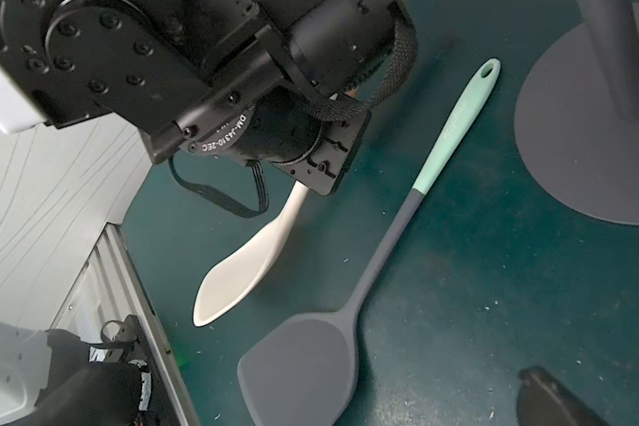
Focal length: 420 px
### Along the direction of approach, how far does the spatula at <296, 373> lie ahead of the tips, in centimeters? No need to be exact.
about 16 cm

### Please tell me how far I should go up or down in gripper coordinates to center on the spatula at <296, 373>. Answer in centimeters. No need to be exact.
down 20 cm

